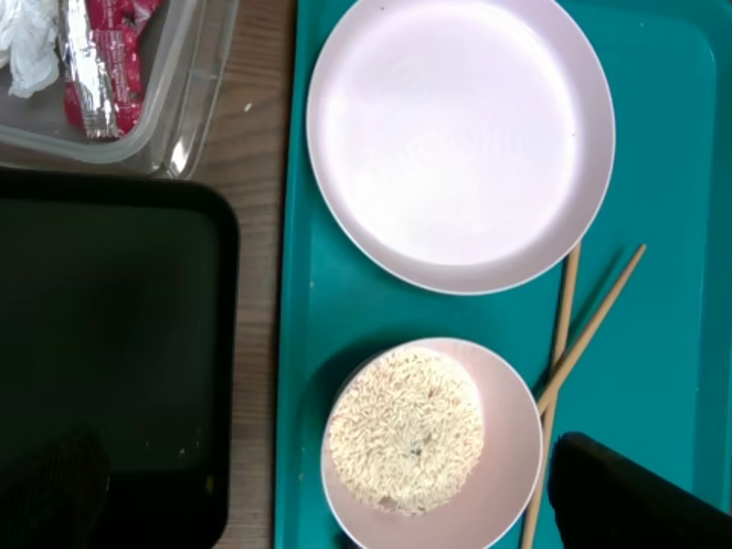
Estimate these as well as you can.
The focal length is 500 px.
- fingertips to the teal tray @ <650, 389> along approach axis: 192 millimetres
- forward TCP travel left to the bowl @ <473, 519>: 114 millimetres
- gripper-frame in-plane TCP move to the bowl @ <473, 519>: 79 millimetres to the right / 168 millimetres down
- gripper approach distance the white plate @ <459, 115>: 236 millimetres
- sideways and up-down end effector shift to the white plate @ <459, 115>: 77 millimetres to the right / 28 millimetres up
